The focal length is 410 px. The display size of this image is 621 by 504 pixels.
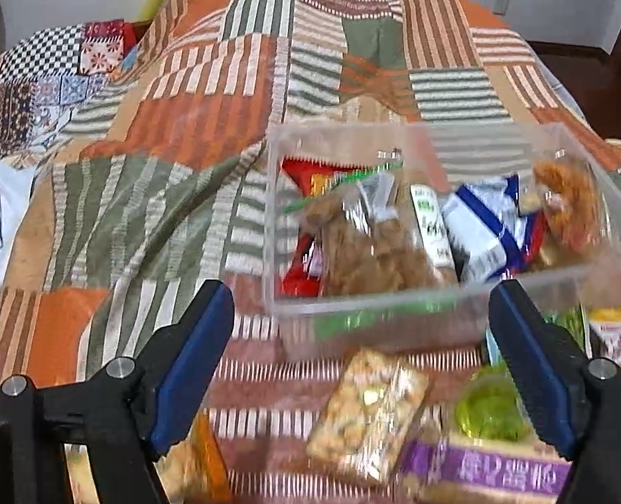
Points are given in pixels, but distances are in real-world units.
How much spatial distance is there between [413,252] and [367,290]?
0.04 metres

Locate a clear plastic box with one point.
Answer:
(620, 215)

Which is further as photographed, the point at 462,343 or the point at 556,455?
the point at 462,343

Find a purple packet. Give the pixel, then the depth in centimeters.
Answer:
(487, 473), 17.3 centimeters

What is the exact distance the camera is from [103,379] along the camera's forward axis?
7.7cm

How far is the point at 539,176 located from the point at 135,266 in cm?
28.5

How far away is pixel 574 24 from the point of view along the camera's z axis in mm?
1572

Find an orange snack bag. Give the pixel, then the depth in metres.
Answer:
[567, 201], 0.220 metres

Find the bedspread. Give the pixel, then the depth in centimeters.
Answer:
(203, 148), 35.3 centimeters

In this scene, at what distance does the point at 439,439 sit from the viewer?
19.6cm

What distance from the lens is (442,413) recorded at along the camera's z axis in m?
0.22

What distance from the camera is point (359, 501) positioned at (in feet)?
0.62

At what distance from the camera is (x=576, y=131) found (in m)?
0.42

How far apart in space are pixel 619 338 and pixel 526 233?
3.97 inches

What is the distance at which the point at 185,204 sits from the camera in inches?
11.93

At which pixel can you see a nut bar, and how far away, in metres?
[368, 414], 0.196 metres

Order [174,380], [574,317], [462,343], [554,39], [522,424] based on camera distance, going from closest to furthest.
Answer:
[174,380]
[522,424]
[574,317]
[462,343]
[554,39]

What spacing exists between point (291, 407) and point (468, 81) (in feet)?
1.67

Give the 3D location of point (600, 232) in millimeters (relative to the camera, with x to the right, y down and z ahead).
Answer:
(174, -5, 202)

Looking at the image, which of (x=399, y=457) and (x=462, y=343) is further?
(x=462, y=343)

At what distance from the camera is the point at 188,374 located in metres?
0.09

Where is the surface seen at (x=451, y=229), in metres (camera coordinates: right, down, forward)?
(0.094, -0.014, 0.263)
